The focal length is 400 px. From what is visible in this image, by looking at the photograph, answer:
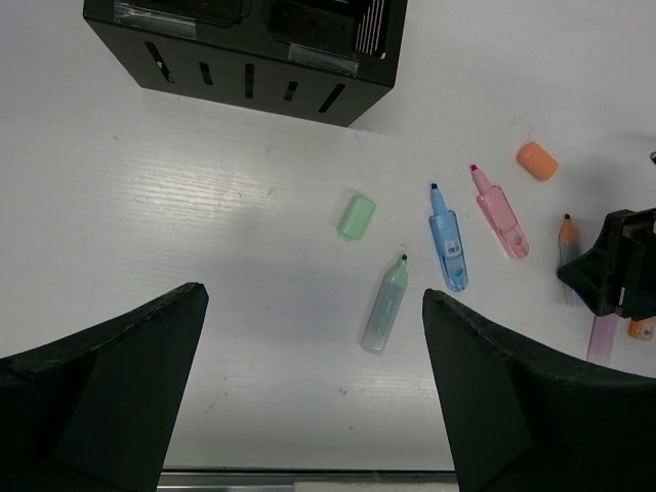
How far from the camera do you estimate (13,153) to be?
0.334 m

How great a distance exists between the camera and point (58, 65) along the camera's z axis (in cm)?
33.5

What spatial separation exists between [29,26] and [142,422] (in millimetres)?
378

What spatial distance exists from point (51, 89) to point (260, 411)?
0.343m

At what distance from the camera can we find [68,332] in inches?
13.94

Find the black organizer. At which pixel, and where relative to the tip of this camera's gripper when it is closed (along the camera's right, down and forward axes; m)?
[247,72], offset (-0.049, -0.138, 0.125)

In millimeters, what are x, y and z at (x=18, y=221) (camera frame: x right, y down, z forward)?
(-263, -24, 339)

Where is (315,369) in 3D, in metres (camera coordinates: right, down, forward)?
(-0.013, 0.120, 0.402)

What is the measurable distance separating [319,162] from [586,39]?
0.329m

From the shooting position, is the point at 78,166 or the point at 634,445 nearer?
the point at 634,445

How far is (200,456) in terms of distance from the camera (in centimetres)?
38.7

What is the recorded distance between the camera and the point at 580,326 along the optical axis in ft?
1.515

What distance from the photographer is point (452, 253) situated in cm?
40.8

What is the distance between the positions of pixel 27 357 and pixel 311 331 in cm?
32.6

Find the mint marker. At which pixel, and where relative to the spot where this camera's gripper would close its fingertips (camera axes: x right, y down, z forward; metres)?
(384,305), offset (0.063, 0.040, 0.255)

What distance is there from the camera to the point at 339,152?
15.31 inches

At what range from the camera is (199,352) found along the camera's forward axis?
0.378 meters

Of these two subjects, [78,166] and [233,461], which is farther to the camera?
[233,461]
